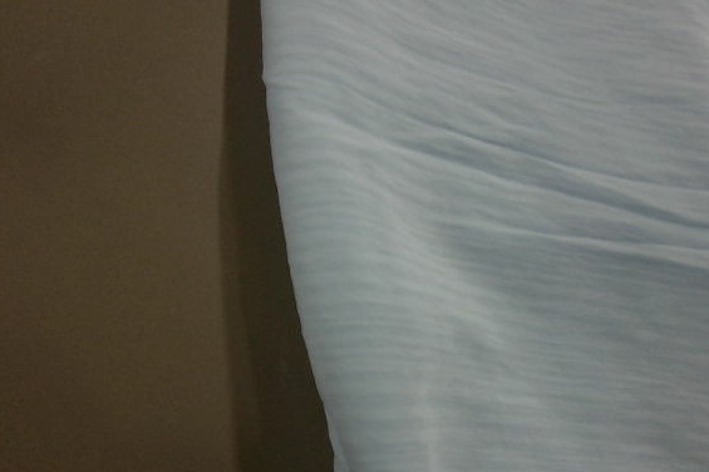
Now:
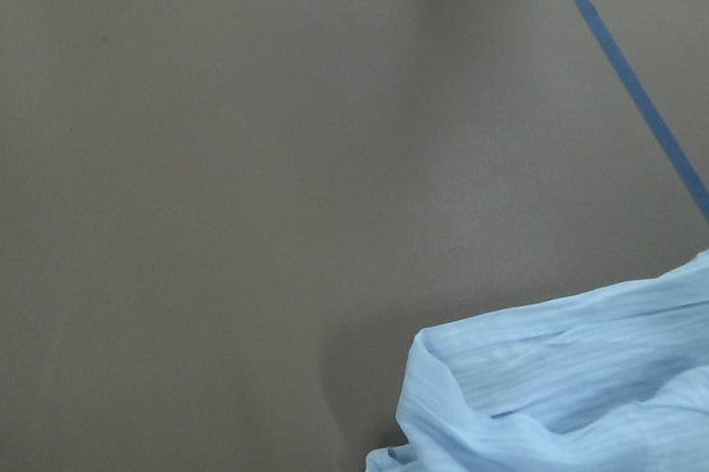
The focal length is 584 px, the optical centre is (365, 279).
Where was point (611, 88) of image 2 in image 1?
out of view
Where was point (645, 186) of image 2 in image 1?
out of view
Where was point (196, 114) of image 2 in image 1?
out of view
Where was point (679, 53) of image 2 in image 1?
out of view
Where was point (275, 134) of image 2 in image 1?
out of view
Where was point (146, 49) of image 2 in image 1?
out of view
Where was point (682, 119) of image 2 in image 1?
out of view
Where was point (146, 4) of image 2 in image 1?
out of view
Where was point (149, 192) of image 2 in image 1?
out of view
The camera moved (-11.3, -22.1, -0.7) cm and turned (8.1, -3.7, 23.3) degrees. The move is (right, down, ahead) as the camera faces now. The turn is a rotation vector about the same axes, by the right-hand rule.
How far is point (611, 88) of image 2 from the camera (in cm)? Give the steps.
In image 1: out of view, so can't triangulate
Depth ≈ 33.4 cm
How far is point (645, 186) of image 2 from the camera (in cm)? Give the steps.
In image 1: out of view, so can't triangulate
Depth ≈ 31.0 cm
